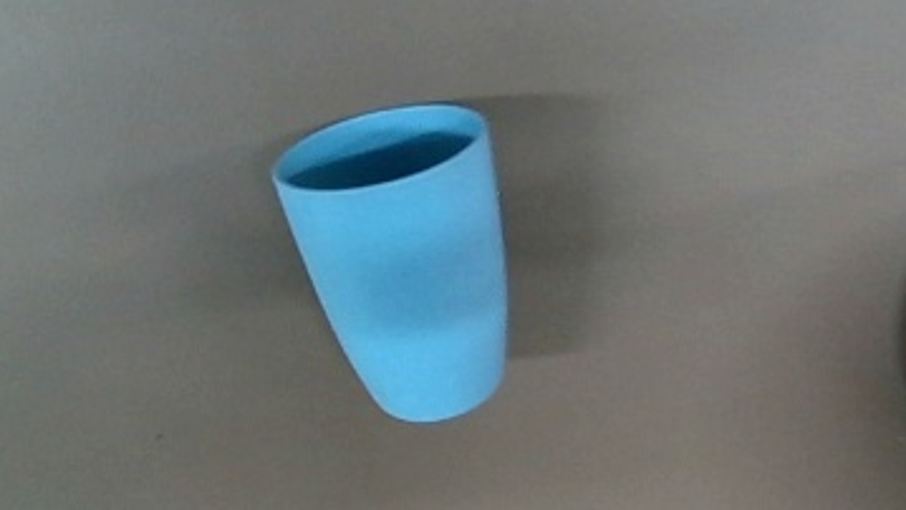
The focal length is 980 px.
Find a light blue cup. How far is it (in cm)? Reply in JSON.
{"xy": [387, 193], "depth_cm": 31.8}
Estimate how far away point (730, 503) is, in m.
0.430
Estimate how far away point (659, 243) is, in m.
0.387
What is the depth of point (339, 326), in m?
0.365
